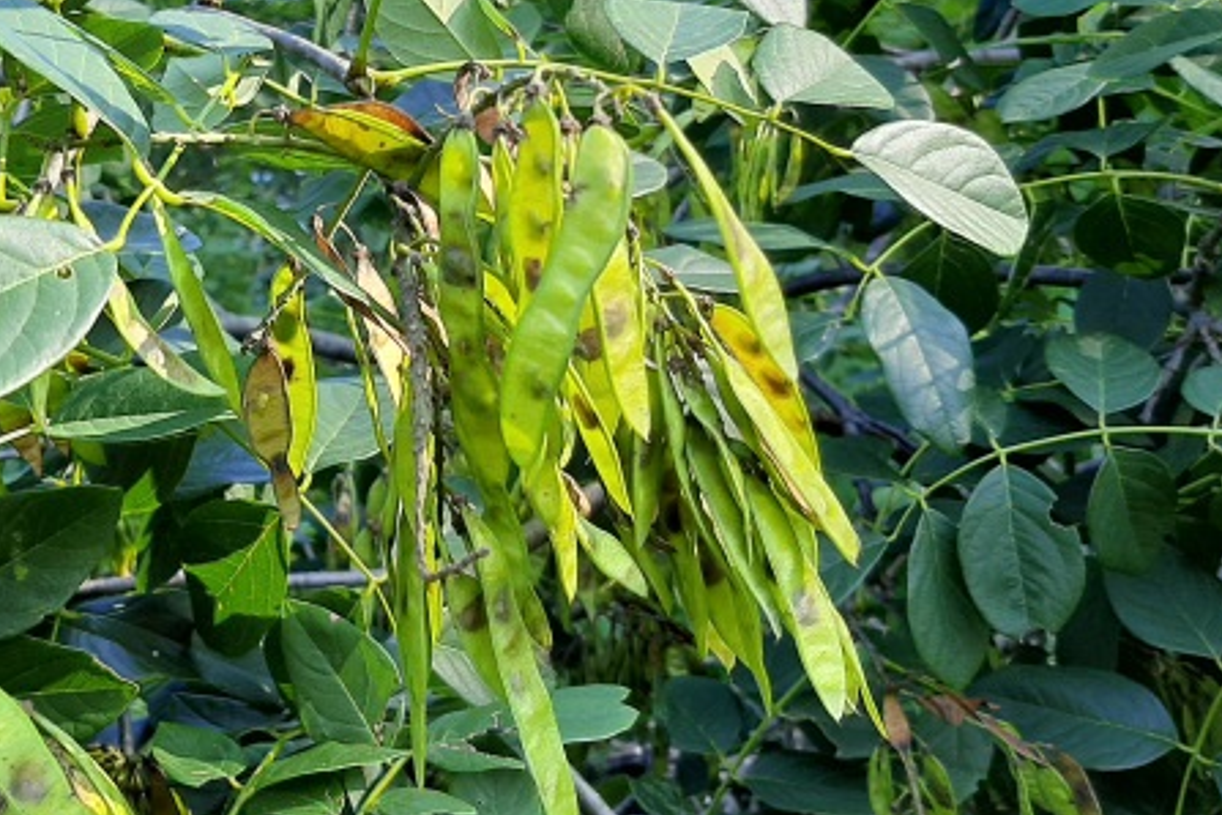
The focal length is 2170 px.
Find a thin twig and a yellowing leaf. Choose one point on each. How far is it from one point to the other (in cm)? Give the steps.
Thin twig: pixel (302, 50), depth ~ 44.6 cm
Yellowing leaf: pixel (367, 135), depth ~ 38.0 cm
Offset across the image ~ 2.3 cm
Depth offset = 44.6 - 38.0 = 6.6 cm
Straight-line distance = sqrt(offset across the image**2 + depth offset**2) = sqrt(2.3**2 + 6.6**2) = 7.0 cm
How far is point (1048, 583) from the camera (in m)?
0.58
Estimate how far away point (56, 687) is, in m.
0.45
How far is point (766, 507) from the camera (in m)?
0.37
